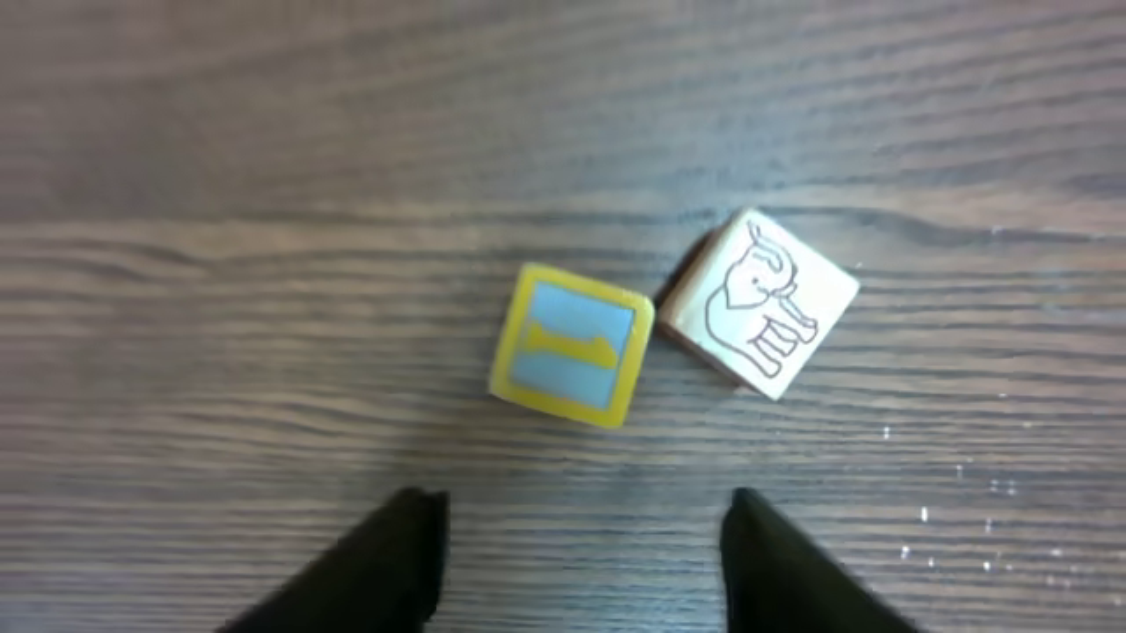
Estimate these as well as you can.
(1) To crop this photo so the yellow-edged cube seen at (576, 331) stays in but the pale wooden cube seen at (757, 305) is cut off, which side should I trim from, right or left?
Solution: Right.
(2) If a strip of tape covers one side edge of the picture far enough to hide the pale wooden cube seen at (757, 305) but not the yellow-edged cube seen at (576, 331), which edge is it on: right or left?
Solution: Right.
